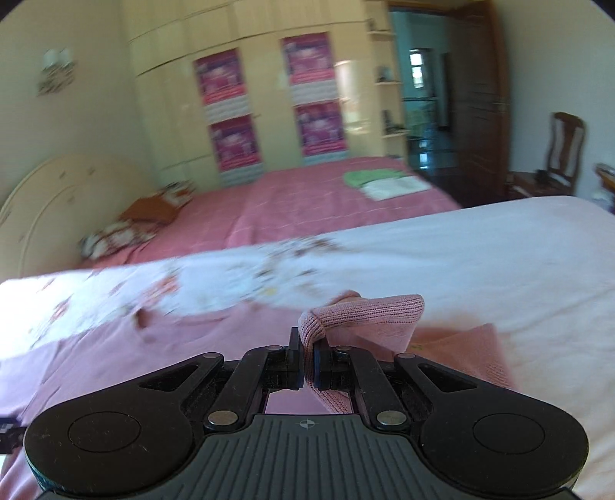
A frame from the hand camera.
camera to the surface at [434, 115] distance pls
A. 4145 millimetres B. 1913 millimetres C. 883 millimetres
A
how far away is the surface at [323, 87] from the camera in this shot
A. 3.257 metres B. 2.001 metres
B
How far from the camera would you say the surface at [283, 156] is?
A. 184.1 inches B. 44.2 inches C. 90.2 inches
C
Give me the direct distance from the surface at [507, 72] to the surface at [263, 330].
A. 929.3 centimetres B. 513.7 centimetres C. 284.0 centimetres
C
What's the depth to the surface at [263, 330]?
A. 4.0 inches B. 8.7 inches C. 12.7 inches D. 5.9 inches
C
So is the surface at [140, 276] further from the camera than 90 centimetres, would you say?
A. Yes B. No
B
